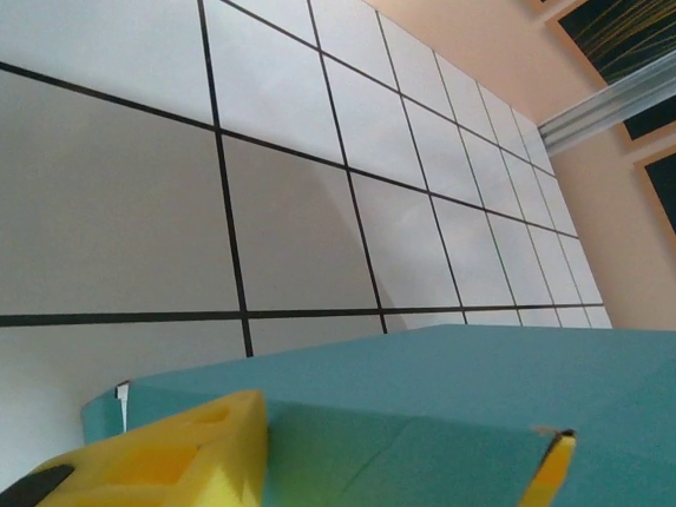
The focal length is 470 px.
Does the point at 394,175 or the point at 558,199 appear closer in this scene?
the point at 394,175

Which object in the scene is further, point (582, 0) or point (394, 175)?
point (582, 0)

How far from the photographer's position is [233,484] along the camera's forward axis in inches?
2.69

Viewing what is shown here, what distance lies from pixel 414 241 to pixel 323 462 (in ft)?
0.89

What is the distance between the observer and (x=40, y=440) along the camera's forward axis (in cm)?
14.7

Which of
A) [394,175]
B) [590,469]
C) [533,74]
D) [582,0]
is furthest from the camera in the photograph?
[533,74]

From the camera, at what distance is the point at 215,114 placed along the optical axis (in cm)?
24.9

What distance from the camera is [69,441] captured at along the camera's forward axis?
0.15m

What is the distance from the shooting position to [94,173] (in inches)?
7.50

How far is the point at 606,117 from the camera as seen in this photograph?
0.68 m

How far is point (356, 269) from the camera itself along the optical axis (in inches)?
11.28

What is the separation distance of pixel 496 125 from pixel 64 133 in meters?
0.51

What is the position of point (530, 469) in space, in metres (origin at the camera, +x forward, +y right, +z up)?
(0.064, 0.027, -0.030)

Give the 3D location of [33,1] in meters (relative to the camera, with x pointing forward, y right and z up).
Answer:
(0.198, -0.129, 0.107)

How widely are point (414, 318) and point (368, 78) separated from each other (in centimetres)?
20.6

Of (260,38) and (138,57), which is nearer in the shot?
(138,57)

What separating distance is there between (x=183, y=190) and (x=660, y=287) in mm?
663

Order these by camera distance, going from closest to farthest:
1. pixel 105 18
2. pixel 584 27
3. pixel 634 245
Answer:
pixel 105 18
pixel 584 27
pixel 634 245

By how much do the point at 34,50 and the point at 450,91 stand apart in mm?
412

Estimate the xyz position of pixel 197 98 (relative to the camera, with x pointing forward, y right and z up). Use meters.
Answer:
(0.244, -0.073, 0.081)

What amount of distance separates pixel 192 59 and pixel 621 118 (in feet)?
2.16

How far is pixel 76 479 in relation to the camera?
0.06 meters

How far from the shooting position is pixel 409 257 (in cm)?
33.3
